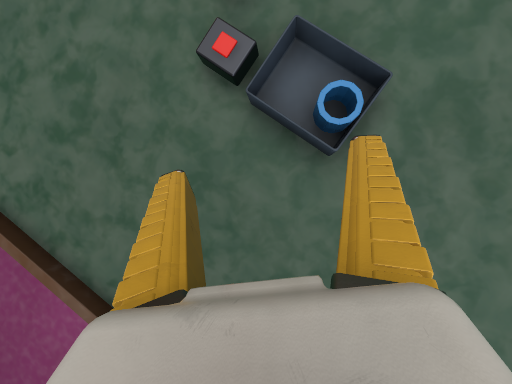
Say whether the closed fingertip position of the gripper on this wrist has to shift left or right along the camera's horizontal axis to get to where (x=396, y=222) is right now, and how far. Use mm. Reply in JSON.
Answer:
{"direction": "right", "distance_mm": 40}

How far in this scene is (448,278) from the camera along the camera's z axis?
310mm

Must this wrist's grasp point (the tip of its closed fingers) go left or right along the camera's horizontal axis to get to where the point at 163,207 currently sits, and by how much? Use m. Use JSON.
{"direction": "left", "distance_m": 0.057}

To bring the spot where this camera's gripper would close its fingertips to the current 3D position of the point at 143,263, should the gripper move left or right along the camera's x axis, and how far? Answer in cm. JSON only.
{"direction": "left", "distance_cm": 5.0}

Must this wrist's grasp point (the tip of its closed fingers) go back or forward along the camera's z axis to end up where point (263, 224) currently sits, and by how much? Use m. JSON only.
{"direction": "forward", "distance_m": 0.177}

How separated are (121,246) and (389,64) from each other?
512 mm

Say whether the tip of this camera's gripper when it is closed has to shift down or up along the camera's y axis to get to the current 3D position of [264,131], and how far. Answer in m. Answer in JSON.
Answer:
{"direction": "up", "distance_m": 0.078}

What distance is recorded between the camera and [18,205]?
40.4cm

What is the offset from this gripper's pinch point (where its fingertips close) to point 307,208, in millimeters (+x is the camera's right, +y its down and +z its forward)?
(71, 42, 167)

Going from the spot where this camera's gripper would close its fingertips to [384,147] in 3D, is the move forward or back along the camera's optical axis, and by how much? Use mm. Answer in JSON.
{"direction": "back", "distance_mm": 45}

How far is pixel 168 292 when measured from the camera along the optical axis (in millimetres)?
69

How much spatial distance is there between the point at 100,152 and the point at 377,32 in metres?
0.479

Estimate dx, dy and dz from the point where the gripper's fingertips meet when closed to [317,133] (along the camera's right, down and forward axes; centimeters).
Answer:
(8.4, -7.1, 15.9)

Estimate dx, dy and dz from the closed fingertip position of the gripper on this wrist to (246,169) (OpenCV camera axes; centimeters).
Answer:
(-2.3, -1.9, 17.9)

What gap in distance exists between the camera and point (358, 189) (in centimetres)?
9.5

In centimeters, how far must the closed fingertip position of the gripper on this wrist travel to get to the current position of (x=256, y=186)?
17.7

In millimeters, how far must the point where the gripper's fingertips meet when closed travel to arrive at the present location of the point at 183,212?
76

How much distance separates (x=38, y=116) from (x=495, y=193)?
0.742 meters

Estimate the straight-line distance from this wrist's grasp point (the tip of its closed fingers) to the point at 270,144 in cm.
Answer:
18.3

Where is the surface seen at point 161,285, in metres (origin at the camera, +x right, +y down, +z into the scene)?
(-0.031, 0.031, 0.072)
